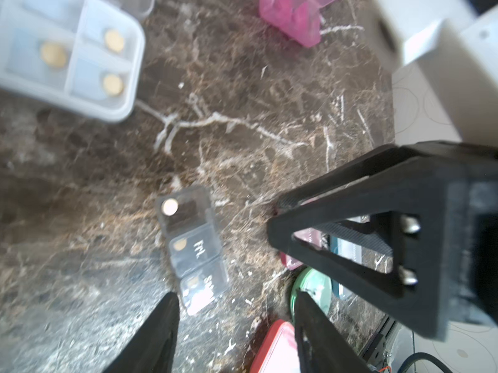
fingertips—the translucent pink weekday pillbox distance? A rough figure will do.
272 mm

